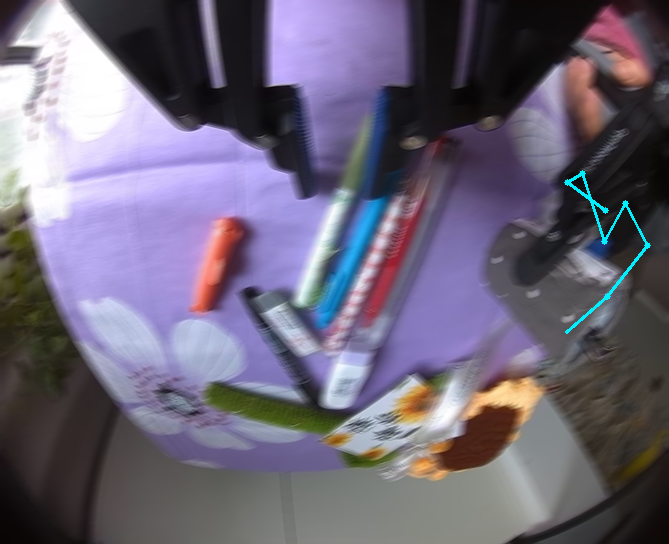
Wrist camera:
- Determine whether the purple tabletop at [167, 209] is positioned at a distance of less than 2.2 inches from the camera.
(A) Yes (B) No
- B
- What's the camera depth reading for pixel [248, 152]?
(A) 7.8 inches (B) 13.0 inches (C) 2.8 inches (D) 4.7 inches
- D
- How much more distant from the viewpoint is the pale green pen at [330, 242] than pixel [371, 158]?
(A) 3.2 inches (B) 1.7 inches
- B
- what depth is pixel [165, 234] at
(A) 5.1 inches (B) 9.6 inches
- A
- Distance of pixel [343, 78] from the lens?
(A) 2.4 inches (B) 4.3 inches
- B
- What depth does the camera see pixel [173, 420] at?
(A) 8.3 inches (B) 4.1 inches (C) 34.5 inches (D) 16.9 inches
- A
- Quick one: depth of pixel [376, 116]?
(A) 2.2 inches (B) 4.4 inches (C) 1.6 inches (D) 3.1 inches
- D
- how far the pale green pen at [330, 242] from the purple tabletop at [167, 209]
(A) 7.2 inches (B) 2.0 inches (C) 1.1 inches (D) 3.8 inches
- D
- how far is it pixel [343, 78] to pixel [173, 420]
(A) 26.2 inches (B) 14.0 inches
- B
